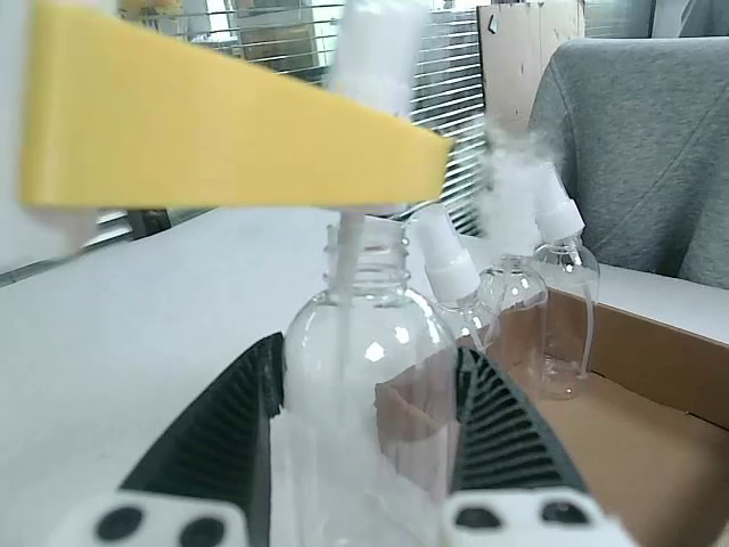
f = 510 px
How far does the spot at (635, 231) lie from the point of view of this shot? [centimeters]
Answer: In camera coordinates, the spot at (635, 231) has a depth of 54.7 centimeters.
What's farther from the viewpoint: the spot at (379, 507) or the spot at (543, 381)?
Answer: Between the spot at (543, 381) and the spot at (379, 507), the one that lies farther from the camera is the spot at (543, 381).
Where along the depth axis is the spot at (411, 342), counting from the camera? [centimeters]
Answer: The spot at (411, 342) lies at roughly 12.6 centimeters from the camera.
Say which is more distant from the camera: the spot at (296, 411) or the spot at (149, 435).
Answer: In this photo, of the spot at (296, 411) and the spot at (149, 435), the more distant one is the spot at (149, 435).
What's the distance to the spot at (201, 465) from the camera position? [centimeters]
Answer: The depth of the spot at (201, 465) is 8.7 centimeters.
